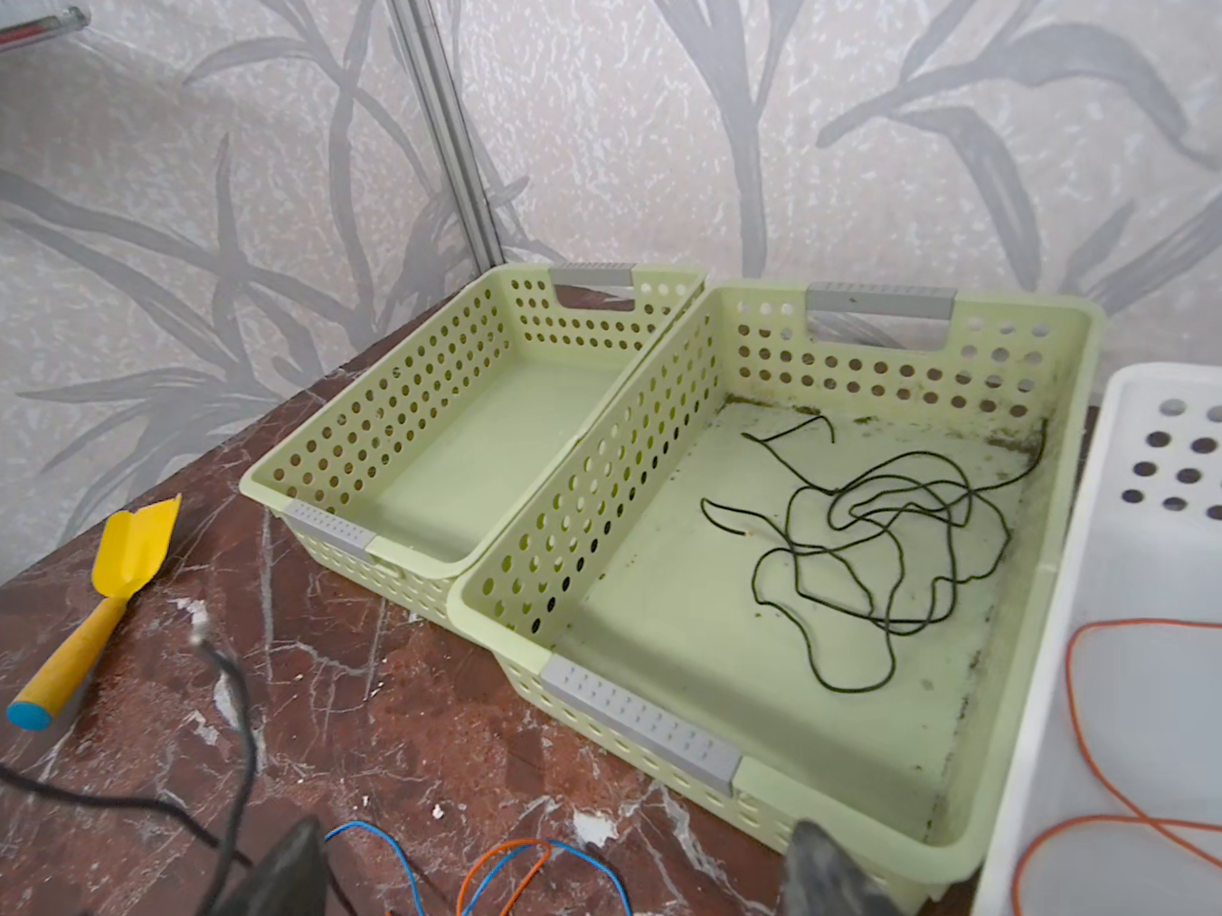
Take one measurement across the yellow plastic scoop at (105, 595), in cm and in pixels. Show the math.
Actual span ≈ 19.4 cm
Edge pixels: (34, 730), (154, 505)
Span in the image = √((154 - 34)² + (730 - 505)²) = 255 px
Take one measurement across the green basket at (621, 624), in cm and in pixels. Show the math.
Actual span ≈ 21.1 cm
Edge pixels: (538, 490), (1043, 617)
Span in the image = √((1043 - 538)² + (617 - 490)²) = 521 px
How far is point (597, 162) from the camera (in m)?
0.604
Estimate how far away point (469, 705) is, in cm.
33.6
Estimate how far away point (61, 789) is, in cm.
37.1
